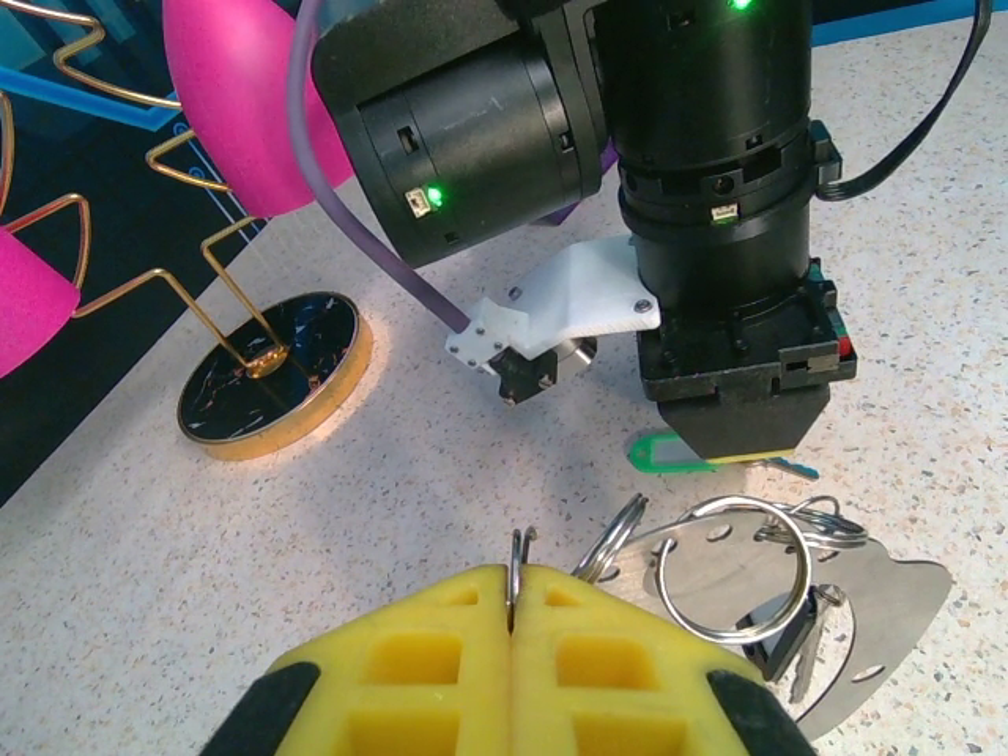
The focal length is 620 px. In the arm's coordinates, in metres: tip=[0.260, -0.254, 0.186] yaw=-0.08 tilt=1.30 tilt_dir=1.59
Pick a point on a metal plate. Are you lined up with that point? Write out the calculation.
Metal plate: pixel (900, 607)
Spot straight below the gripper: below the image
Error right in the image ≈ 0.069 m
Error up in the image ≈ 0.026 m
Image right, in the arm's axes = (cos(yaw), sin(yaw)) = (cos(-0.08), sin(-0.08)) = (0.997, -0.080)
Image up, in the arm's axes = (-sin(yaw), cos(yaw)) = (0.080, 0.997)
Move = error right × image right + error up × image up = 0.069 × (0.997, -0.080) + 0.026 × (0.080, 0.997) = (0.071, 0.020) m
New position = tip + move = (0.260, -0.254) + (0.071, 0.020) = (0.331, -0.234) m
Distance to move = √(0.071² + 0.020²) = 0.074 m
Lined up (within 0.02 m)? 0.074 ≥ 0.02, so no
